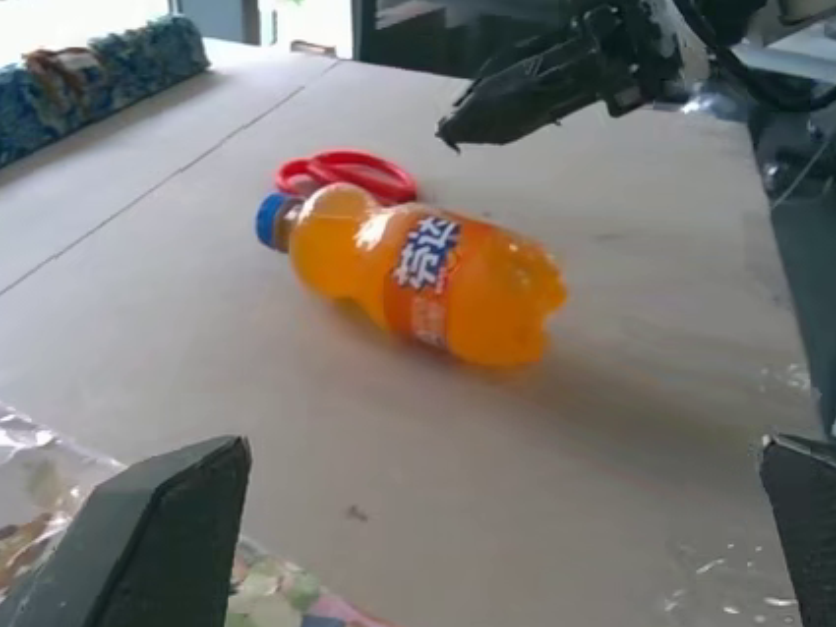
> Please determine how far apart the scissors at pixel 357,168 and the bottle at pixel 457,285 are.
Around 21.8 cm.
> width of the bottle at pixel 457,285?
About 5.4 cm, judging by the image.
